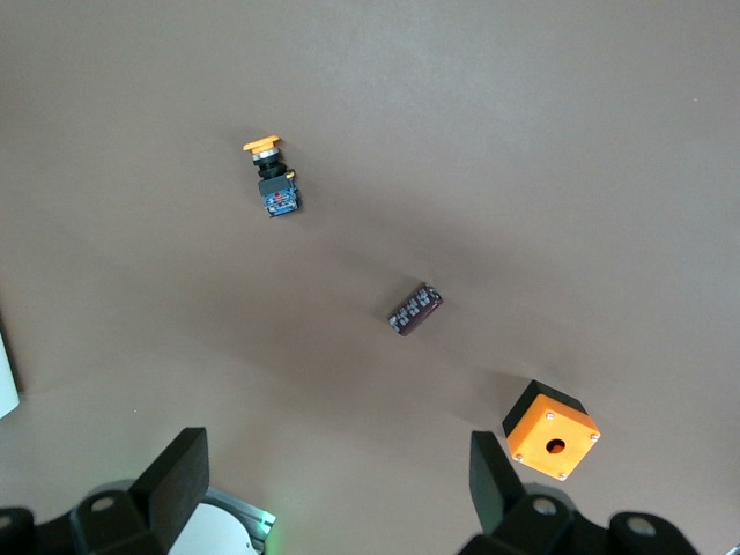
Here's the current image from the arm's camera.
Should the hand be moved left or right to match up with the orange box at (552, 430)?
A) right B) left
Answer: A
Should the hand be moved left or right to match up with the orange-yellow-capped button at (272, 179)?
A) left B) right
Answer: A
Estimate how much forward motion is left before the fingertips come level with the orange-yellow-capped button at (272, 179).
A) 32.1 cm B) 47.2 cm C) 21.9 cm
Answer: A
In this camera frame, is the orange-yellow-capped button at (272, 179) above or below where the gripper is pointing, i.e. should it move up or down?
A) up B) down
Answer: A
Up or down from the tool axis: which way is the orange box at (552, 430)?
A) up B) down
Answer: B
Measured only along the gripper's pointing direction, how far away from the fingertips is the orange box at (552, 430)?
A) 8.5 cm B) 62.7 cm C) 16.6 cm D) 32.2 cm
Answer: D
